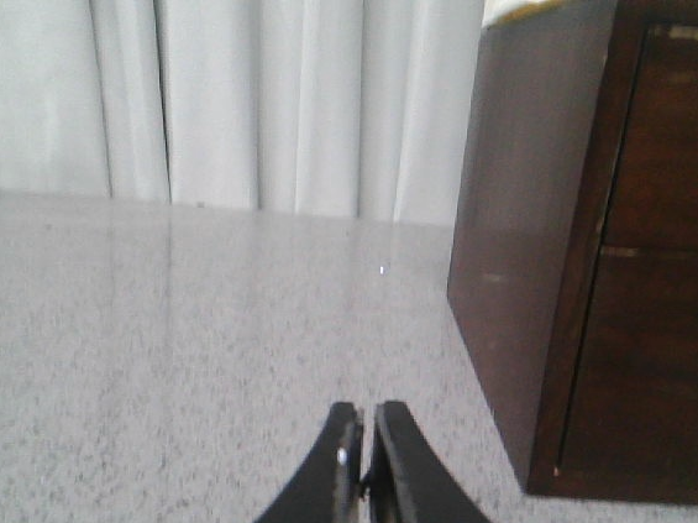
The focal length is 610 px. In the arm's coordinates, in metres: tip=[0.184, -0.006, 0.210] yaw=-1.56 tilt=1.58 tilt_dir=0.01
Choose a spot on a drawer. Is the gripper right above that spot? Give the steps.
Drawer: at (689, 184)
Spot straight below the gripper: below the picture
Offset right in the picture ≈ 0.121 m
Offset up in the picture ≈ 0.130 m
Picture right, in the arm's axes = (cos(yaw), sin(yaw)) = (cos(-1.56), sin(-1.56)) = (0.011, -1.000)
Picture up, in the arm's axes = (-sin(yaw), cos(yaw)) = (1.000, 0.011)
Move = offset right * picture right + offset up * picture up = 0.121 * (0.011, -1.000) + 0.130 * (1.000, 0.011) = (0.131, -0.120) m
Goal = tip + move = (0.184, -0.006) + (0.131, -0.120) = (0.315, -0.126) m
Distance to move = sqrt(0.131^2 + (-0.120)^2) = 0.178 m
Lined up (within 0.02 m)? 0.178 >= 0.02, so no
